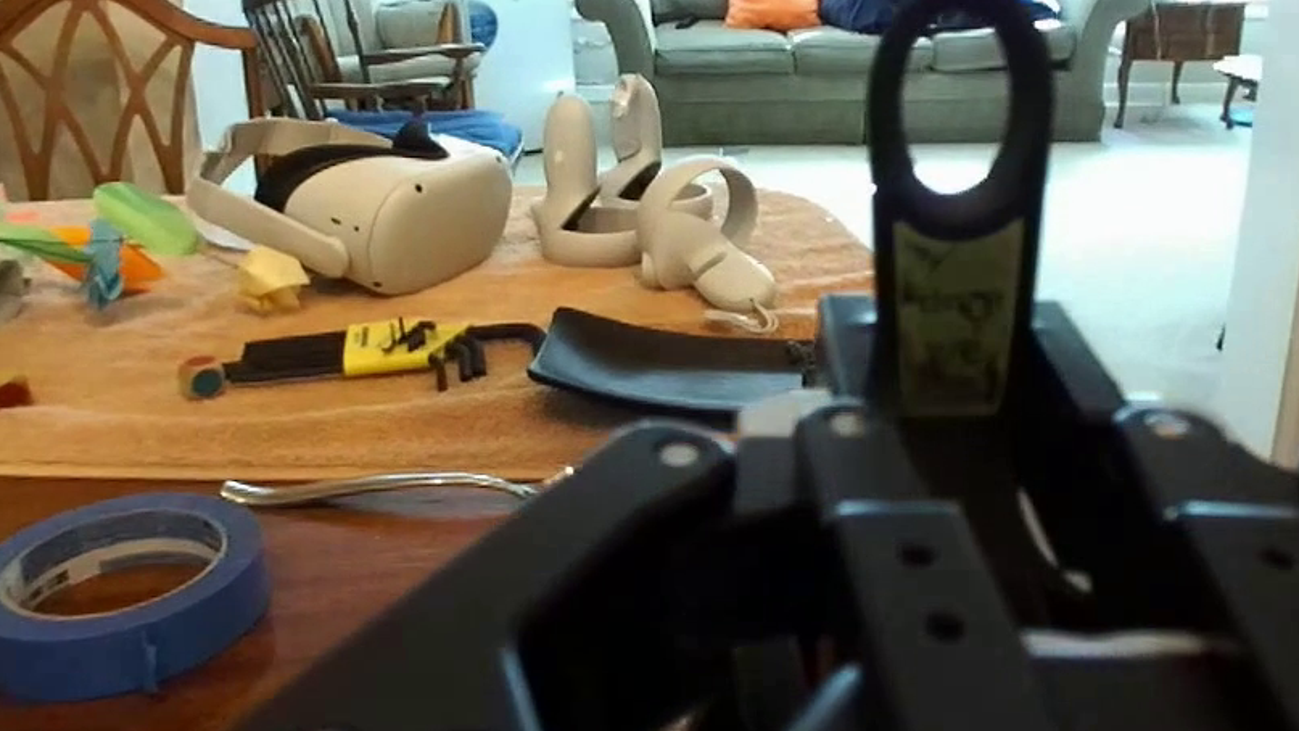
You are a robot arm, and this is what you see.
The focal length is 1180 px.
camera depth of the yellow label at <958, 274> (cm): 14.7
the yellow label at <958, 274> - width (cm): 1.5
